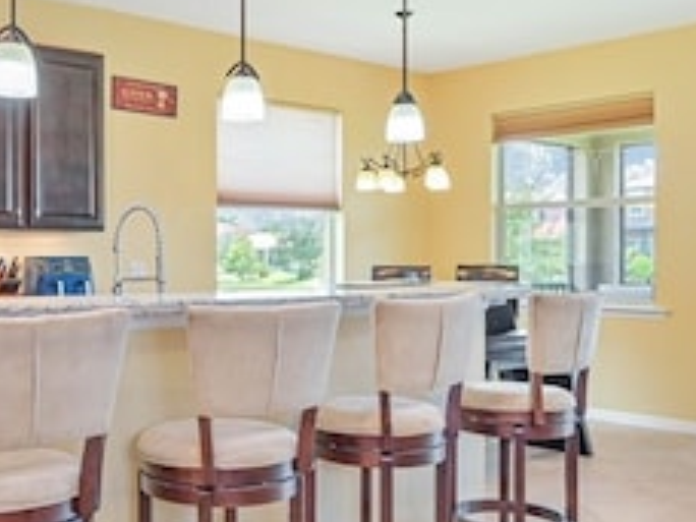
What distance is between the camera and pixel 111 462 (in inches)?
92.7

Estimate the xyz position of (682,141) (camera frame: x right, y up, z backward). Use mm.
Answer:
(2109, 771, -6412)

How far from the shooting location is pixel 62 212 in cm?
492

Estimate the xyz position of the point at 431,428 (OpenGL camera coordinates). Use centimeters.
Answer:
(22, -49, -272)

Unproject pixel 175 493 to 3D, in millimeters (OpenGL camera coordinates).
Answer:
(-431, -572, -2184)

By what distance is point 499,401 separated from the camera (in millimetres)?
3256

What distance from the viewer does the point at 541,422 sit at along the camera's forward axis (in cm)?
318

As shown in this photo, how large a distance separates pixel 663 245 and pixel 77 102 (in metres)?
3.98

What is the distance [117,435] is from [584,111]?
5.30 meters

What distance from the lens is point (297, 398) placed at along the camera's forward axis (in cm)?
230

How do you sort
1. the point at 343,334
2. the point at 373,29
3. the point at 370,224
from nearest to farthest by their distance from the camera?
the point at 343,334
the point at 373,29
the point at 370,224

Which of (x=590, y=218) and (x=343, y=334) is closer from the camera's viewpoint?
(x=343, y=334)

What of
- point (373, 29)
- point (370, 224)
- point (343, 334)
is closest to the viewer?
point (343, 334)

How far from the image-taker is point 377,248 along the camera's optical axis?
24.2ft

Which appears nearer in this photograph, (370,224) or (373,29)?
(373,29)

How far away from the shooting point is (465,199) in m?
7.51

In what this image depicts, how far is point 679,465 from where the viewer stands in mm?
5473

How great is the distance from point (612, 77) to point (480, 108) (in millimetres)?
1035

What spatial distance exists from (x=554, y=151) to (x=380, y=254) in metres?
1.50

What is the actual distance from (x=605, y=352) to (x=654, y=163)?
135 centimetres

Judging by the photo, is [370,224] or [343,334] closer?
[343,334]

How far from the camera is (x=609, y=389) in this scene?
6.83 metres

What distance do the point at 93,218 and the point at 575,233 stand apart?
366cm
